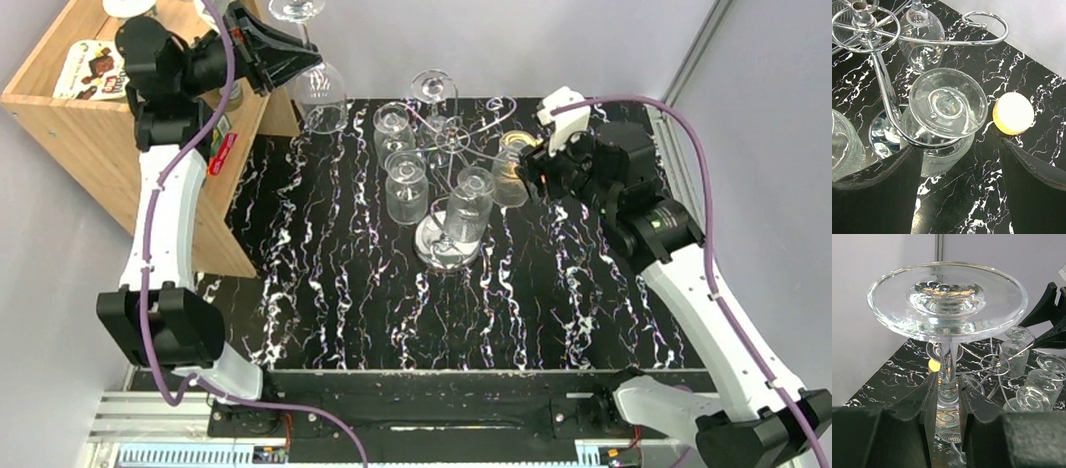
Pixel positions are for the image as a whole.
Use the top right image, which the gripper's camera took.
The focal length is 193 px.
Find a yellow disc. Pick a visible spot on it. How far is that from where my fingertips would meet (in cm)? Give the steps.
Where the fingertips would meet: at (961, 143), depth ≈ 14.9 cm
Yellow disc: at (1013, 113), depth ≈ 48.8 cm
Ahead = object depth - fingertip depth = 48.8 - 14.9 = 33.9 cm
Right of the fingertips ≈ 12.8 cm
Down from the fingertips ≈ -3.0 cm
Straight-line distance = √(ahead² + right² + down²) = √(33.9² + 12.8² + (-3.0)²) = 36.4 cm
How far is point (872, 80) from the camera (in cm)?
49.2
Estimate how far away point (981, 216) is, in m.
0.425
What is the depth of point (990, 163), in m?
0.472
